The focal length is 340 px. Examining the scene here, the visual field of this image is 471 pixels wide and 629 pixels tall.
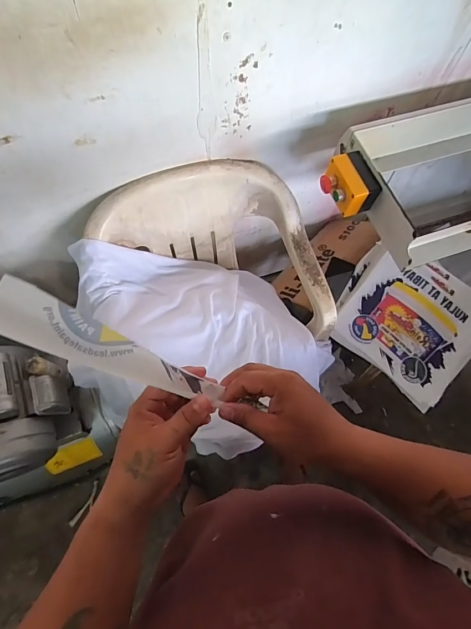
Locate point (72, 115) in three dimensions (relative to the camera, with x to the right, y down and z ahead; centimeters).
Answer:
(-28.7, -35.1, 60.7)

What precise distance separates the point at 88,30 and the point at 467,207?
150.9cm

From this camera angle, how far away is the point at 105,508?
0.932 feet

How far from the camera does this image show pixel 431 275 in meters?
1.010

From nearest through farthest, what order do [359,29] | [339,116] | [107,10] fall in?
[107,10], [359,29], [339,116]

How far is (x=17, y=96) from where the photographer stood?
0.548 m

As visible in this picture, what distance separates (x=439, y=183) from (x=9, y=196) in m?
1.303

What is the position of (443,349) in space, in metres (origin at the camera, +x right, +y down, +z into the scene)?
(0.563, 0.095, 0.931)

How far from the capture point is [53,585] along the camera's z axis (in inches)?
10.70

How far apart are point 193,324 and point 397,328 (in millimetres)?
564

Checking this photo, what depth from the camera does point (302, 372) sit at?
855 millimetres

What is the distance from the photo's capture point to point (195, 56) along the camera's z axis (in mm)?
592

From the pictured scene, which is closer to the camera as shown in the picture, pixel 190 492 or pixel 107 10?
pixel 107 10

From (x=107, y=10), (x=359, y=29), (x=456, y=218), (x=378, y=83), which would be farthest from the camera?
(x=456, y=218)

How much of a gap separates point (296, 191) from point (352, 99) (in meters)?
0.292

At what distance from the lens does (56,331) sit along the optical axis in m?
0.280

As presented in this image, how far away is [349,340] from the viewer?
0.946m

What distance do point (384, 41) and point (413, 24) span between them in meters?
0.058

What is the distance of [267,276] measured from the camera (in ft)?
4.514

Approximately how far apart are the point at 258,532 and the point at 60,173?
0.729m

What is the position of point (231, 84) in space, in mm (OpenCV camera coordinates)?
(-7, -439, 656)

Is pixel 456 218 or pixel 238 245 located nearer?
pixel 238 245

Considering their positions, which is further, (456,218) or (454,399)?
(456,218)
